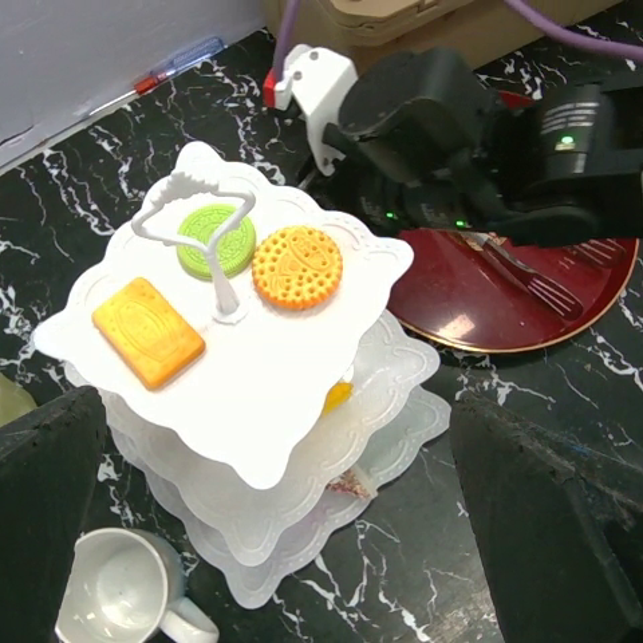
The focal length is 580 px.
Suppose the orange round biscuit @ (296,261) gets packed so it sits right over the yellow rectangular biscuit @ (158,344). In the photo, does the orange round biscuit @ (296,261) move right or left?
Left.
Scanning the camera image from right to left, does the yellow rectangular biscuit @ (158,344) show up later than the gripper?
Yes.
